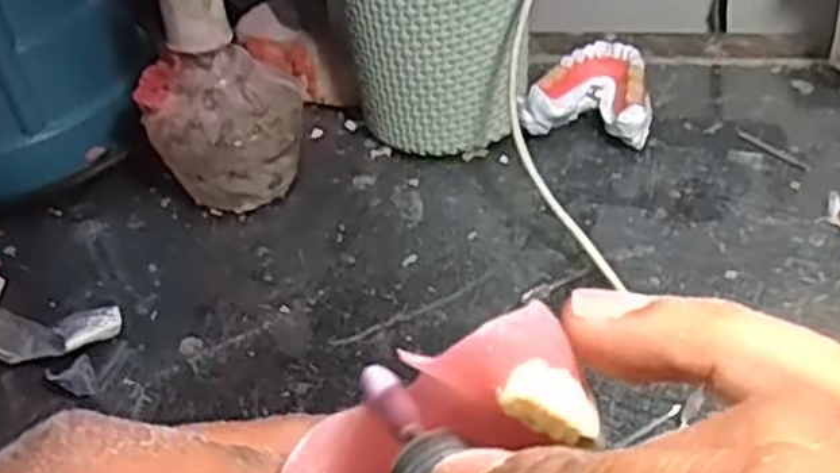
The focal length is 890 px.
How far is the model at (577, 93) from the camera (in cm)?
46.0
